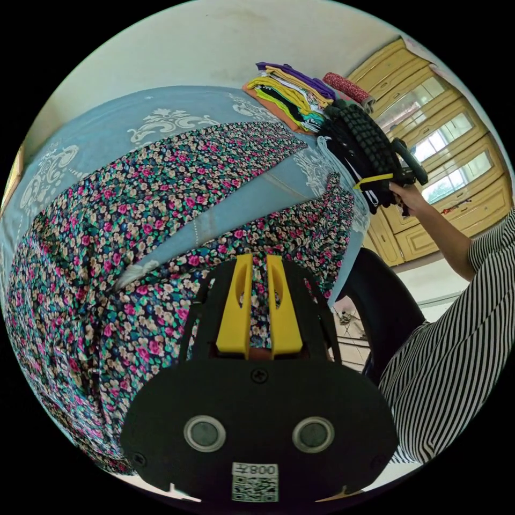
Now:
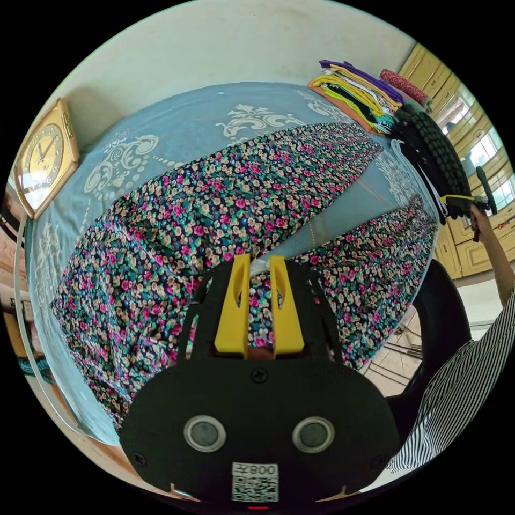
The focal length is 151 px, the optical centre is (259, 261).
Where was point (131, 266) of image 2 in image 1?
[43, 280]
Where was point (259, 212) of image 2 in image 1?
[138, 215]
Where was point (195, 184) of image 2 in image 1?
[91, 194]
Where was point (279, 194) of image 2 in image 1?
[163, 195]
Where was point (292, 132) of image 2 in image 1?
[199, 132]
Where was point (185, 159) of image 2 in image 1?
[91, 169]
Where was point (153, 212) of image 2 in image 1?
[58, 226]
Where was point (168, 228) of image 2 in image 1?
[66, 240]
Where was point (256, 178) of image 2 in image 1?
[145, 181]
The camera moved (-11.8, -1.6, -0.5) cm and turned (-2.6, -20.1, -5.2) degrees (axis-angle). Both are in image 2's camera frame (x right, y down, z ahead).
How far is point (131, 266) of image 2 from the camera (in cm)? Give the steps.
Match in image 1: (43, 280)
Lens distortion: too large to triangulate
Depth by eye ≈ 21.9 cm
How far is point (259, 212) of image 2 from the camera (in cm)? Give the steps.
Match in image 1: (138, 215)
Lens distortion: too large to triangulate
Depth by eye ≈ 26.3 cm
